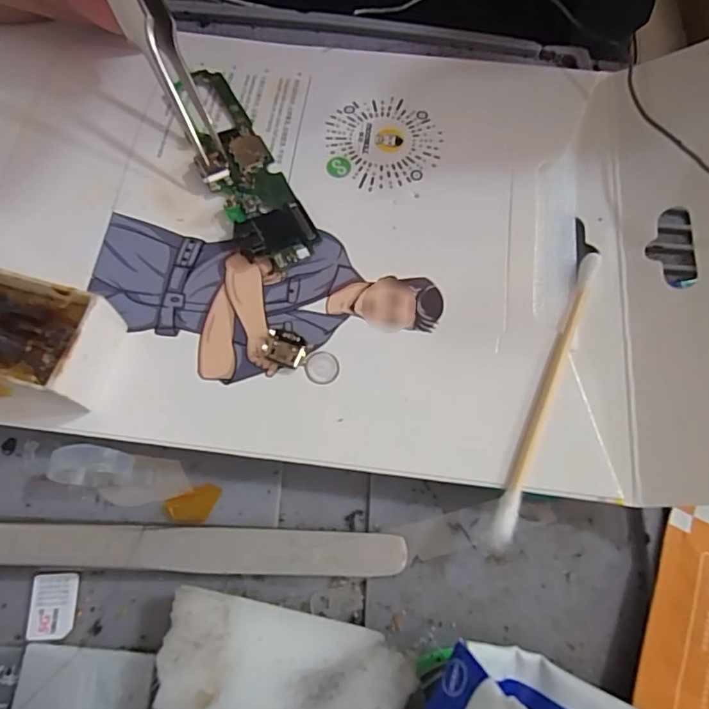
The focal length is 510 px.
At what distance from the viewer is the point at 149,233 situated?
0.124 meters

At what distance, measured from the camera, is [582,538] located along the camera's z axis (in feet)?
0.374

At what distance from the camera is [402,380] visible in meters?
0.115

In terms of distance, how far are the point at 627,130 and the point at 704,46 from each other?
27 mm

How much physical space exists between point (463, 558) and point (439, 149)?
0.331 ft

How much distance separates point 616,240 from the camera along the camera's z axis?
12.8cm

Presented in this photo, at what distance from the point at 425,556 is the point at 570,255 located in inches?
3.14

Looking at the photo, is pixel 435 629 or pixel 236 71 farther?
pixel 236 71

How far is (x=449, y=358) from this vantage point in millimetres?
117

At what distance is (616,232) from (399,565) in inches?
3.85

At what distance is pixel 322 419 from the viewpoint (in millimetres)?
110

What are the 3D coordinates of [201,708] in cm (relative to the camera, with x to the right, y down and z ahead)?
(-2.7, 6.2, 8.8)

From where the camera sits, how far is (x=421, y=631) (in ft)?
0.348

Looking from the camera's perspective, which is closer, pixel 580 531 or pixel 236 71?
pixel 580 531

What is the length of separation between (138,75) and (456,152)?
9.1 centimetres

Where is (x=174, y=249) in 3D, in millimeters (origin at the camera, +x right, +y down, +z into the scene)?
(-44, -25, 122)

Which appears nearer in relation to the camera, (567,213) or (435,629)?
(435,629)

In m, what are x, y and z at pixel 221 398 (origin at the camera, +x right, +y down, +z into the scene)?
(-0.029, 0.010, 0.111)

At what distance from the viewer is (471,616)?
108 millimetres

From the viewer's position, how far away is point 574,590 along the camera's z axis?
11.0 cm

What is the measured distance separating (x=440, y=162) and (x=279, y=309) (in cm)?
5.8
